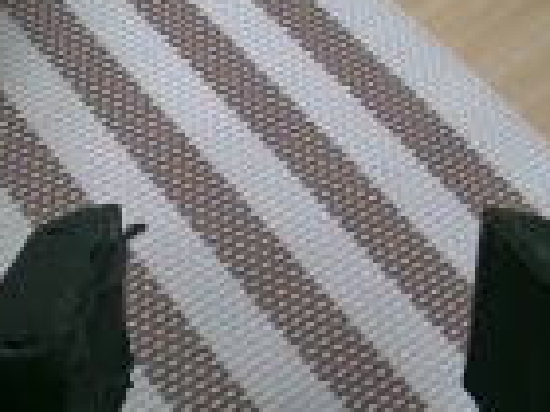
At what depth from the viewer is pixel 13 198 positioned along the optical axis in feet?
0.487

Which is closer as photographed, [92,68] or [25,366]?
[25,366]

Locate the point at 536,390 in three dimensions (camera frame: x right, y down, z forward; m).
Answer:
(0.026, 0.018, 0.085)

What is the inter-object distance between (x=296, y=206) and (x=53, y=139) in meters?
0.047

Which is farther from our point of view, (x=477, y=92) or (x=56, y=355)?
(x=477, y=92)

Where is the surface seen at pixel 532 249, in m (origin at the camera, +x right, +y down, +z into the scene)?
(0.026, 0.004, 0.089)

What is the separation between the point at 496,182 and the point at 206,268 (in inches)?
2.36

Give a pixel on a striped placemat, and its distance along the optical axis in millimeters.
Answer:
(284, 56), 176 millimeters

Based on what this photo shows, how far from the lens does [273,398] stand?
5.33 inches

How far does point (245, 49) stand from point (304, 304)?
5.8cm

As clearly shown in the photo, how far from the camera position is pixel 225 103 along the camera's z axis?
0.167 metres

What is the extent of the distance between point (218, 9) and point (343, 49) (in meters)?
0.028

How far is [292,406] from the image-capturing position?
0.444 ft

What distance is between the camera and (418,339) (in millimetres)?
145

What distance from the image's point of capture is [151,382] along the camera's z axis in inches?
5.27

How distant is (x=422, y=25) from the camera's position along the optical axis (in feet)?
0.614

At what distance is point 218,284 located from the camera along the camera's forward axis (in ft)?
0.476
